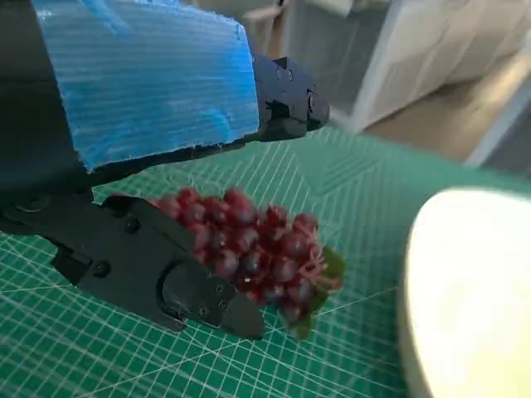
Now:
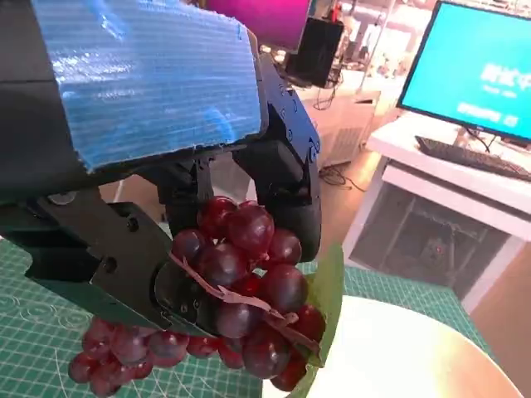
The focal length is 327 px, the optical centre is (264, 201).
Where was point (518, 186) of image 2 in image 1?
out of view
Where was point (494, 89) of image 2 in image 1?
out of view
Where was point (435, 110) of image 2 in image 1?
out of view
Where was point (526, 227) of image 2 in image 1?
out of view
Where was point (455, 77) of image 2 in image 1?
out of view
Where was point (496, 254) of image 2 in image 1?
out of view
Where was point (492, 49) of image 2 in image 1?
out of view
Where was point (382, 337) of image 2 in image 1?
out of view
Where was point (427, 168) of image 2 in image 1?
out of view
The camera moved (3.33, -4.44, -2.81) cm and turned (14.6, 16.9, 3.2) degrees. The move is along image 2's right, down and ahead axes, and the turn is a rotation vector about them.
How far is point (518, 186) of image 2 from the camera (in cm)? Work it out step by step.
In image 1: out of view, so can't triangulate
Depth: about 105.4 cm
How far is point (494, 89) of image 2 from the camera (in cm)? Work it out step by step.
In image 1: out of view, so can't triangulate
Depth: about 108.0 cm
